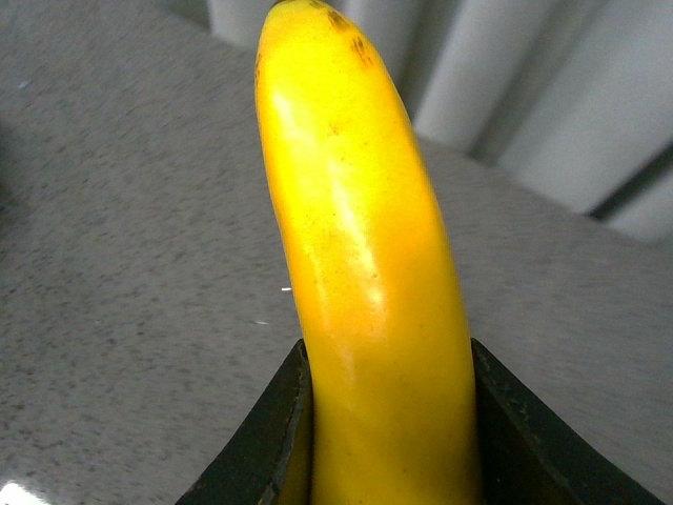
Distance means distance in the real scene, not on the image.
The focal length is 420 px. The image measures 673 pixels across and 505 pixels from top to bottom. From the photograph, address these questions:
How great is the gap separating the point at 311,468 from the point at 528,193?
288 mm

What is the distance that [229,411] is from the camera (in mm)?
218

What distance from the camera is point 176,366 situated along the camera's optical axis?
225mm

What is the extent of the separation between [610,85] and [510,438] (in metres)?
0.273

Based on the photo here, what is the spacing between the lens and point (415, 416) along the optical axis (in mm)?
72

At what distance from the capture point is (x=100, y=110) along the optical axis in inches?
11.79

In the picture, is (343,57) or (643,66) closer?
(343,57)

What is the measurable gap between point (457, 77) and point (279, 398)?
0.276m

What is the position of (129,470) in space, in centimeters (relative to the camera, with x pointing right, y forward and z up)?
(-10.1, 20.2, -10.4)

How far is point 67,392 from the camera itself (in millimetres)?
215

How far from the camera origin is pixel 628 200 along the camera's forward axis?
307 mm

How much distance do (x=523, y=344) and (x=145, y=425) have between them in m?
0.218

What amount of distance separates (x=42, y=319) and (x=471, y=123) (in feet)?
1.027

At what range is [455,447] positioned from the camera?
0.074m

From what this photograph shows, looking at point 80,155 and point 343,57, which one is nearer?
point 343,57

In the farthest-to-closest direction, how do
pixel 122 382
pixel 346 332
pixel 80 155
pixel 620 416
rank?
pixel 80 155 → pixel 620 416 → pixel 122 382 → pixel 346 332

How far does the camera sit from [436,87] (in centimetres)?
30.3

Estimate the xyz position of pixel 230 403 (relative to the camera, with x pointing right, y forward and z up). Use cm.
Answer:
(-5.6, 22.0, -7.7)

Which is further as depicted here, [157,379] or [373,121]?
[157,379]

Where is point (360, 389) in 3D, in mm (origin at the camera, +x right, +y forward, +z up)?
(4, 73, -23)

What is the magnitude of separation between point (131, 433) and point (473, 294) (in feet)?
0.689

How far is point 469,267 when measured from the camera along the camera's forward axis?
0.907ft

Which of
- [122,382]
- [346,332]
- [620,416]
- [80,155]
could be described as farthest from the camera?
[80,155]
